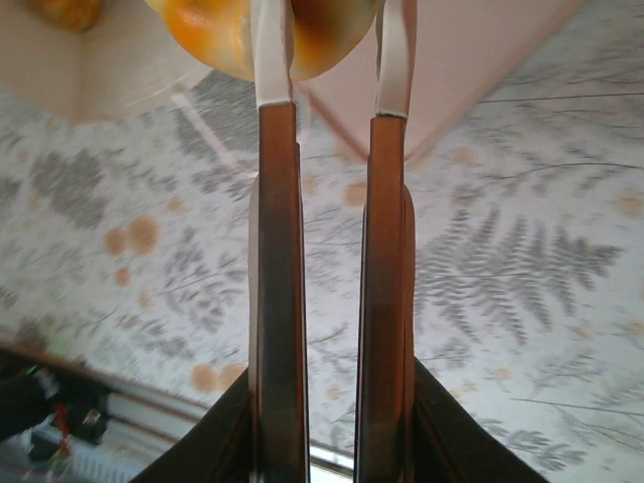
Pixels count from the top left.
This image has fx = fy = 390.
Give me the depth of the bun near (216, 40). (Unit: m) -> About 0.118 meters from the camera.
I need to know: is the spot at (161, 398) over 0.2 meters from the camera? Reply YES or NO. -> YES.
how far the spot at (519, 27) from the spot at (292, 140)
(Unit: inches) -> Just about 10.6 inches.
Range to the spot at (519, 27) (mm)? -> Somewhere near 265 millimeters.
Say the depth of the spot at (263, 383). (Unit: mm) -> Somewhere near 70 millimeters.
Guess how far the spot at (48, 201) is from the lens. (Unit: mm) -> Around 457 millimeters.
